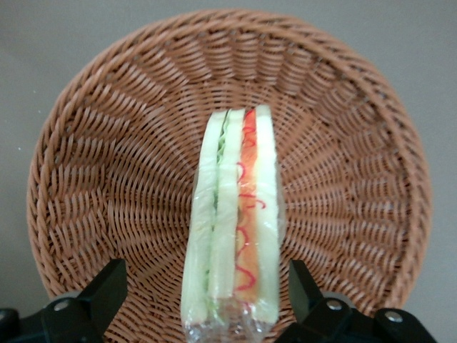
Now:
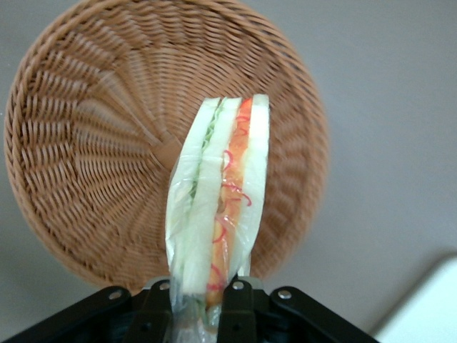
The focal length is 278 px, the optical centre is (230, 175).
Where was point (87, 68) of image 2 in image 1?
[134, 104]
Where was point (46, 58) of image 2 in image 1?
[91, 93]
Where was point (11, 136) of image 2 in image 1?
[36, 184]
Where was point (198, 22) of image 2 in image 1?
[278, 59]
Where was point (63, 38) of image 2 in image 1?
[115, 70]
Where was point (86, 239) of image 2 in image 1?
hidden
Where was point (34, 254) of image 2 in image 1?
hidden
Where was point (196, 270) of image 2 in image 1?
moved
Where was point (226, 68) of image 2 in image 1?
[299, 112]
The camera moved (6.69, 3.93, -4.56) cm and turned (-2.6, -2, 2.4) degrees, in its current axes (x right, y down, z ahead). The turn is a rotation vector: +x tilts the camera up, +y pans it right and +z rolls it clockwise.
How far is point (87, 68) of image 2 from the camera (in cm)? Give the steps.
Same point in image 1: (134, 104)
Lens distortion: small
With the camera's turn undone = (134, 104) rotated by (2.6, 2, -2.4) degrees = (140, 95)
Disparity in x = 140 - 87 = 53 px
Pixels from centre = 140 - 230 = -90 px
Depth = (focal length * move right - pixels from centre * move ahead) / disparity = (278 * 6.69 - (-90) * (-4.56)) / 53 = (1859.82 - 410.4) / 53 = 1449.42 / 53 = 27.3 cm
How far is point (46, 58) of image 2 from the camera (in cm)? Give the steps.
Same point in image 1: (91, 93)
Lens distortion: small
With the camera's turn undone = (91, 93) rotated by (2.6, 2, -2.4) degrees = (98, 86)
Disparity in x = 98 - 46 = 52 px
Pixels from centre = 98 - 230 = -132 px
Depth = (focal length * move right - pixels from centre * move ahead) / disparity = (278 * 6.69 - (-132) * (-4.56)) / 52 = (1859.82 - 601.92) / 52 = 1257.9 / 52 = 24.2 cm
